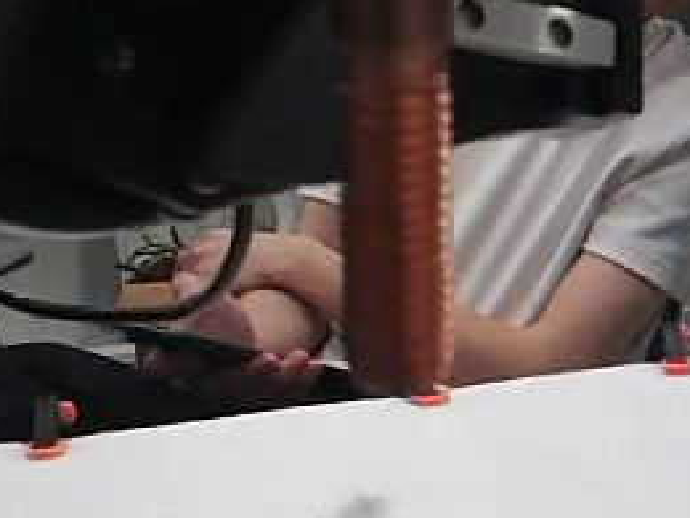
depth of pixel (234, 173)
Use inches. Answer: Approx. 6.1 inches
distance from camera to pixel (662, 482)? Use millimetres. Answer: Approx. 576 millimetres
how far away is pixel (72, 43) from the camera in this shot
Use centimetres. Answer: Approx. 14.7 centimetres
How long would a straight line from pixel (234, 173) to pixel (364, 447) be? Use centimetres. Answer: Approx. 49.1 centimetres
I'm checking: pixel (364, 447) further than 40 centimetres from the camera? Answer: Yes
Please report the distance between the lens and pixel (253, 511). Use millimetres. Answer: Approx. 573 millimetres
